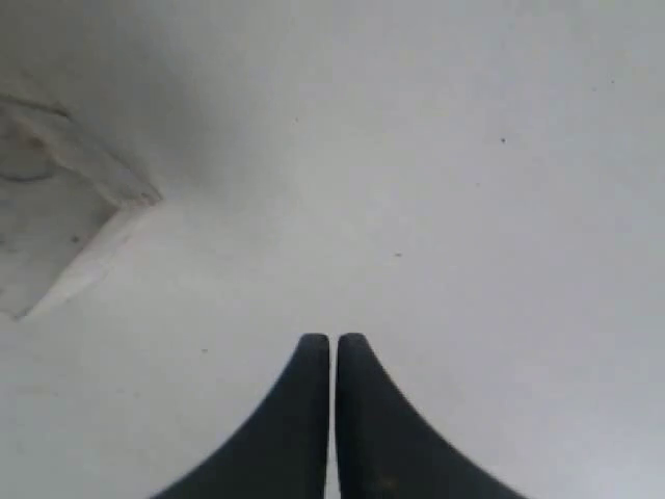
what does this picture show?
it shows a dark two-fingered gripper above a mostly bare whitish surface, with part of a pale box-like object at the left edge.
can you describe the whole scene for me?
the view looks down on a plain, pale grey-white surface with a few small dark specks scattered on it. two dark gripper fingers poke in from the bottom, nearly touching. at the left edge there's part of a pale, open box-like thing with worn-looking edges, and the area above it is in shadow.
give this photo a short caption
dark gripper over a speckled pale surface
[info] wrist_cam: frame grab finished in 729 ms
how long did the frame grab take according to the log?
the frame grab took 729 ms.
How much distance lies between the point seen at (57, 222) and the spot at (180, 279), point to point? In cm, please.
5.1 cm.
